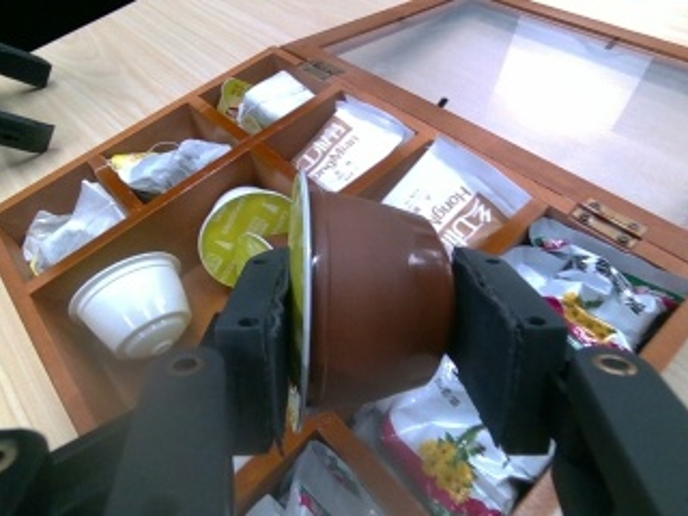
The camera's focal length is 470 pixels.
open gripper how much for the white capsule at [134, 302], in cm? My estimate is 4.5 cm.
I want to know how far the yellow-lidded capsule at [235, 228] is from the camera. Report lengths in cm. Maybe 22.2 cm.
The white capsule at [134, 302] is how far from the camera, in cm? That's 20.2 cm.
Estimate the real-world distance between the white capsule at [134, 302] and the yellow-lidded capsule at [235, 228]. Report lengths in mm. The distance is about 55 mm.
